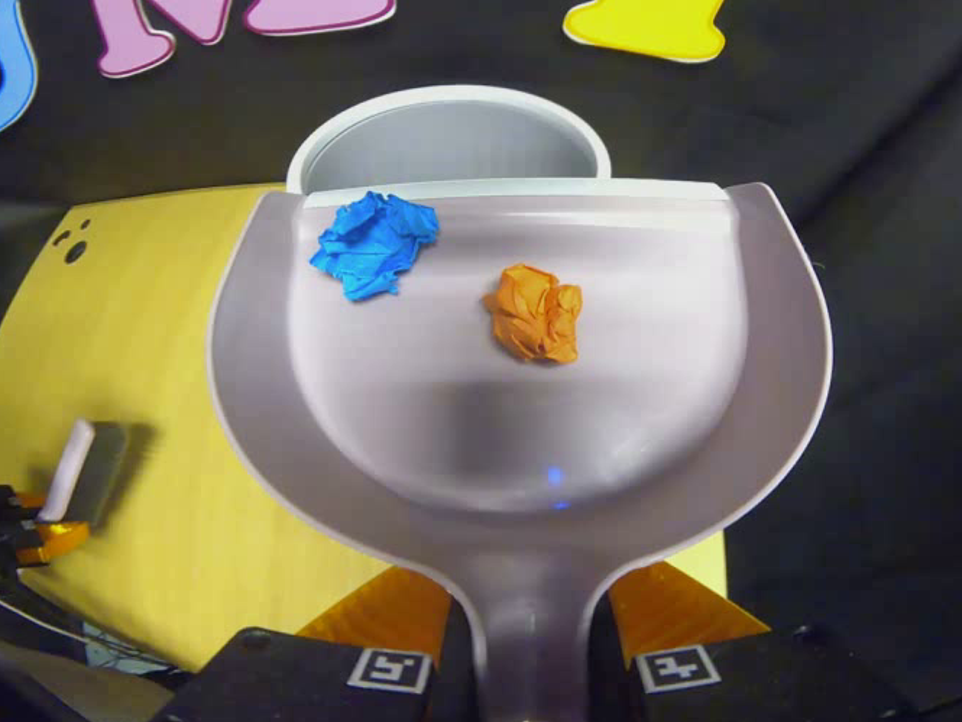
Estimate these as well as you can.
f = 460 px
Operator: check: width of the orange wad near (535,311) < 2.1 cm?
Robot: no
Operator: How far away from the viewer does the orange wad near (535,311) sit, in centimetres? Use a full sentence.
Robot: Measured from the camera, the orange wad near (535,311) is 16 cm away.
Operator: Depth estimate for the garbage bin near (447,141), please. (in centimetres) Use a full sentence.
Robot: Measured from the camera, the garbage bin near (447,141) is 38 cm away.
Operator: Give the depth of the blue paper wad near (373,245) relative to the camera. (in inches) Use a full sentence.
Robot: The range from the camera to the blue paper wad near (373,245) is 7 in.
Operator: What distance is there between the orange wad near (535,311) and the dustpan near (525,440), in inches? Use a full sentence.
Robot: The orange wad near (535,311) and the dustpan near (525,440) sit about 2 in from each other.
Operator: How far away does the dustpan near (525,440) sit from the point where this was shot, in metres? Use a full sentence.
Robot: The distance between the lens and the dustpan near (525,440) is 0.16 m.
